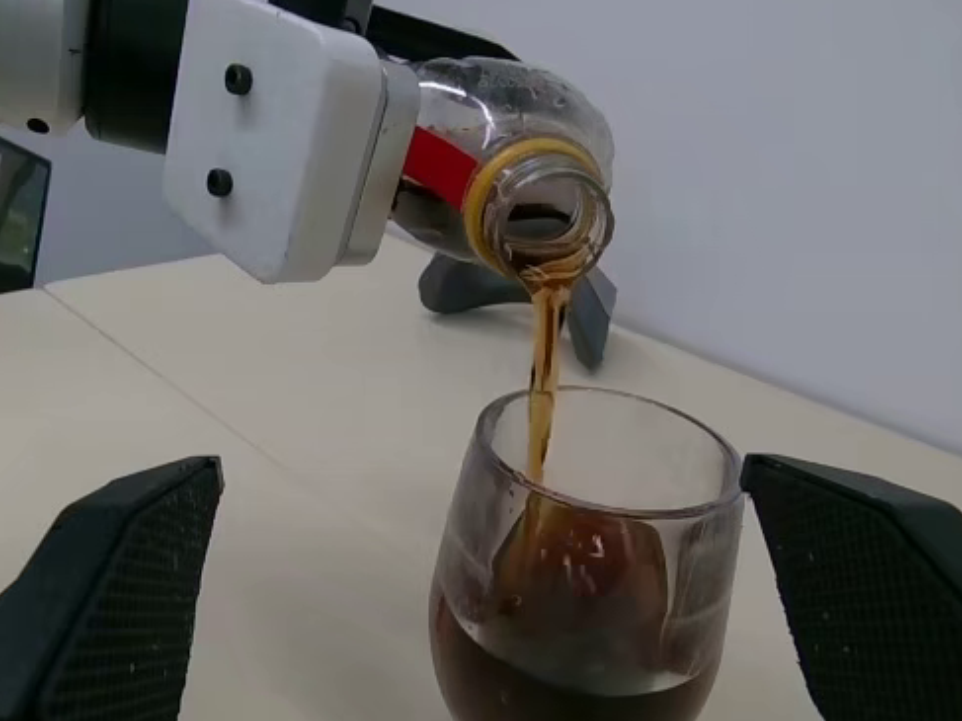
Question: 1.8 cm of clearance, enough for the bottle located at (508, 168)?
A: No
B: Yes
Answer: A

